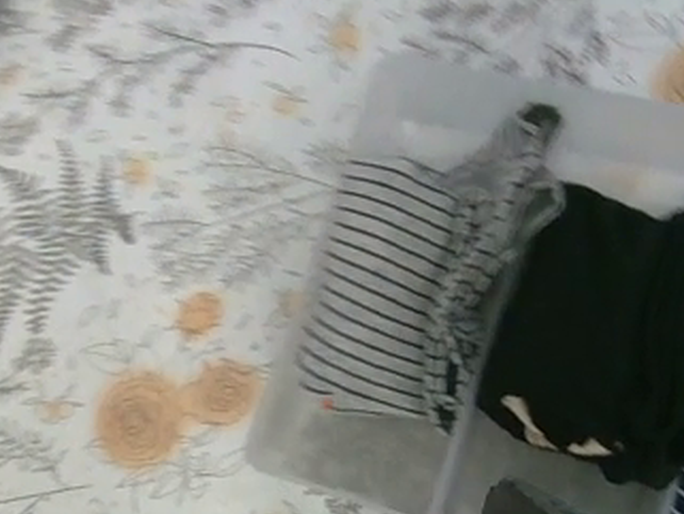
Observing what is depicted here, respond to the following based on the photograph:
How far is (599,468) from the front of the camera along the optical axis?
14.05 inches

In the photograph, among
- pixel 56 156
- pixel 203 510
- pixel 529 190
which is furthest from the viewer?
pixel 56 156

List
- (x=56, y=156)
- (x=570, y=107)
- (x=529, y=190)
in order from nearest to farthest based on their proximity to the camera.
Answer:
(x=529, y=190) < (x=570, y=107) < (x=56, y=156)

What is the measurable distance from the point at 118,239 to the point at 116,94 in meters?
0.075

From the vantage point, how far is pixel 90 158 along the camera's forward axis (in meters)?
0.448

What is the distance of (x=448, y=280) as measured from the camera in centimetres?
34.3

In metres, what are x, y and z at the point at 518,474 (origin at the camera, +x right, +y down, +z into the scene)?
(0.069, 0.087, 0.372)

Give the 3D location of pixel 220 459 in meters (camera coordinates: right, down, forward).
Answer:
(-0.054, 0.089, 0.395)

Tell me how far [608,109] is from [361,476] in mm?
185

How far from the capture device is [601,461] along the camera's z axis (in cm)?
34.0

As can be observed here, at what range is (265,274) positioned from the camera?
0.416 meters

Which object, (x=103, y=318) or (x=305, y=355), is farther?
(x=103, y=318)

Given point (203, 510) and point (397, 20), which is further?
point (397, 20)

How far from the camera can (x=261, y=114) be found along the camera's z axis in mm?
439

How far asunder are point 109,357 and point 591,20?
25.8cm

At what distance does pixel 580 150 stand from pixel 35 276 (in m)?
0.254

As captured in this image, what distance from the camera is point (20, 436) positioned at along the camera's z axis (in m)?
0.412

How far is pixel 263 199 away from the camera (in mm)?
427

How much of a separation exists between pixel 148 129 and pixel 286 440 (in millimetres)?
166

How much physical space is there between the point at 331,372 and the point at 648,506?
12.0cm

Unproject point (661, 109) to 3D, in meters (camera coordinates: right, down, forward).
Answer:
(0.129, -0.059, 0.410)

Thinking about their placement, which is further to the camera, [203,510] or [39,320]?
[39,320]

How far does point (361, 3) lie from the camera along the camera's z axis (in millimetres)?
447
